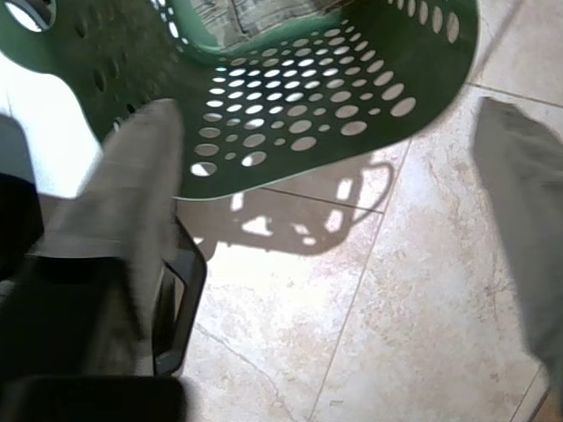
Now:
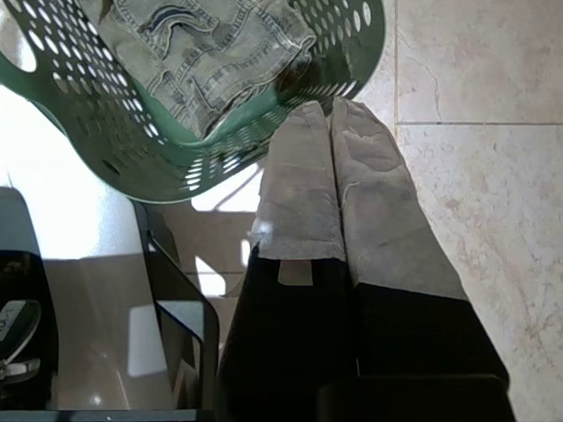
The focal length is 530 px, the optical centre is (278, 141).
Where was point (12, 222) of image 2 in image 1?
[9, 149]
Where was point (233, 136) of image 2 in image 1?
[259, 55]
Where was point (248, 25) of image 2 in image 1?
out of view
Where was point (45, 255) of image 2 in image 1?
[41, 188]
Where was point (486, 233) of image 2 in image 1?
[483, 200]
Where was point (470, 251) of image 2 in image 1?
[462, 212]
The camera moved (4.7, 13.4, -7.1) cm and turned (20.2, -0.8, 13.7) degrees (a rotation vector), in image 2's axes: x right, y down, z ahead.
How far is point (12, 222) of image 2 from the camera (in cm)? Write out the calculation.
In image 1: (9, 149)
Lens distortion: small
Without the rotation = (9, 149) rotated by (-20.2, 0.8, -13.7) degrees = (27, 414)
Shift in y = 414 - 222 = 192 px
Pixels from centre = 414 - 141 = 273 px
Depth = (focal length * move down - pixels from centre * move ahead) / shift = (530 * 13.4 - 273 * (-7.1)) / 192 = (7102 - (-1938.3)) / 192 = 9040.3 / 192 = 47.1 cm
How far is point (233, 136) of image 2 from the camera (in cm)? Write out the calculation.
In image 1: (259, 55)
Lens distortion: small
Without the rotation = (259, 55) rotated by (-20.2, 0.8, -13.7) degrees = (269, 248)
Shift in y = 248 - 136 = 112 px
Pixels from centre = 248 - 141 = 107 px
Depth = (focal length * move down - pixels from centre * move ahead) / shift = (530 * 13.4 - 107 * (-7.1)) / 112 = (7102 - (-759.7)) / 112 = 7861.7 / 112 = 70.2 cm
